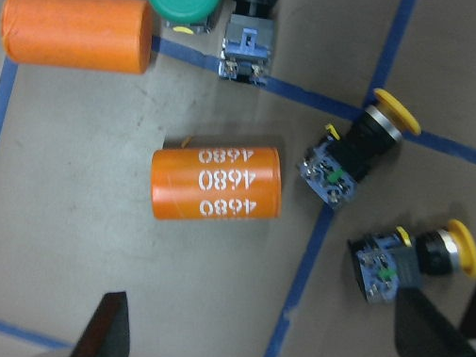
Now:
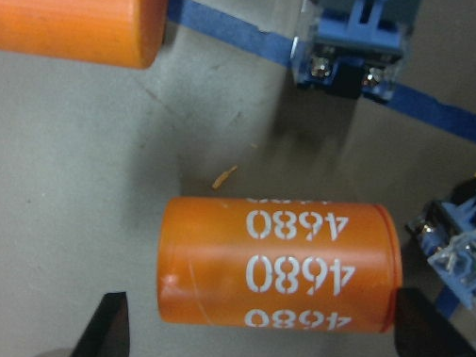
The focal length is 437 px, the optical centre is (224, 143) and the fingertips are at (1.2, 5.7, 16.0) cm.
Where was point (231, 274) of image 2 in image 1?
[191, 182]
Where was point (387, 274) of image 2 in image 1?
[273, 175]
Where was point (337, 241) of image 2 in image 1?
[247, 162]
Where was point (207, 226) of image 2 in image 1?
[177, 159]
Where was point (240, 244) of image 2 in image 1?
[195, 166]
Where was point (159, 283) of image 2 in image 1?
[152, 191]
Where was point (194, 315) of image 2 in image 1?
[172, 210]
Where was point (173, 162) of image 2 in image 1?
[157, 133]
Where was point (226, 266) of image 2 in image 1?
[188, 178]
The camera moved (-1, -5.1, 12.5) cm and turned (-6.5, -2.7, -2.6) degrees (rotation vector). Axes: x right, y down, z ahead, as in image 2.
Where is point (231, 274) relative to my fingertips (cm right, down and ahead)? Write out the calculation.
Same point in image 1: (191, 182)
Lens distortion: small
With the camera's turn undone = (191, 182) rotated by (6.5, 2.7, 2.6) degrees = (211, 131)
Parallax in y = 131 - 274 = -143 px
Pixels from centre = 131 - 143 = -12 px
Depth = (focal length * move down - pixels from centre * move ahead) / parallax = (437 * (-5.1) - (-12) * 12.5) / (-143) = (-2228.7 - (-150)) / (-143) = -2078.7 / (-143) = 14.5 cm
Right of the camera = (x - centre x) * depth / focal length = (231 - 224) * 14.5 / 437 = 0.2 cm
Down from the camera = (y - centre y) * depth / focal length = (274 - 143) * 14.5 / 437 = 4.3 cm
Offset = (right, down, depth) - fingertips = (0.2, 4.3, 14.5) - (1.2, 5.7, 16.0) = (-1.0, -1.4, -1.5) cm
Between the fingers? maybe
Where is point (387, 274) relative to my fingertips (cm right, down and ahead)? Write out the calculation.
Same point in image 1: (273, 175)
Lens distortion: small
With the camera's turn undone = (273, 175) rotated by (6.5, 2.7, 2.6) degrees = (293, 128)
Parallax in y = 128 - 274 = -146 px
Pixels from centre = 128 - 143 = -15 px
Depth = (focal length * move down - pixels from centre * move ahead) / parallax = (437 * (-5.1) - (-15) * 12.5) / (-146) = (-2228.7 - (-187.5)) / (-146) = -2041.2 / (-146) = 14.0 cm
Right of the camera = (x - centre x) * depth / focal length = (387 - 224) * 14.0 / 437 = 5.2 cm
Down from the camera = (y - centre y) * depth / focal length = (274 - 143) * 14.0 / 437 = 4.2 cm
Offset = (right, down, depth) - fingertips = (5.2, 4.2, 14.0) - (1.2, 5.7, 16.0) = (4.0, -1.5, -2.0) cm
Between the fingers? maybe
